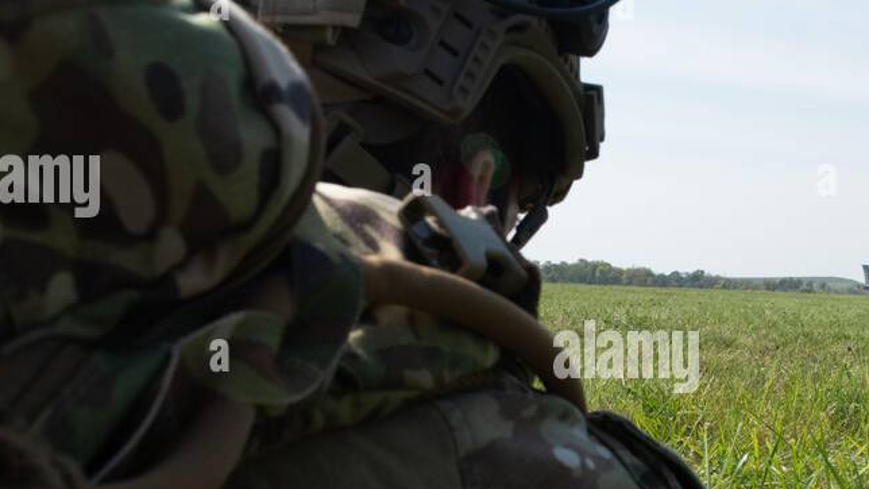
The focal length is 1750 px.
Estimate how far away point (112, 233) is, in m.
0.688
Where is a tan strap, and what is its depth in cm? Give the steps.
Location: (472, 316)
Endpoints: (365, 258), (583, 381)
Size in the image = sqrt((583 - 365)**2 + (381 - 258)**2) = 250 px
Real size ~ 12.2 cm
Depth = focal length * real size / size in the image = 1750 * 12.2 / 250 = 85.4 cm
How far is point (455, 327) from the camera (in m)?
0.853
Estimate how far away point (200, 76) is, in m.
0.687
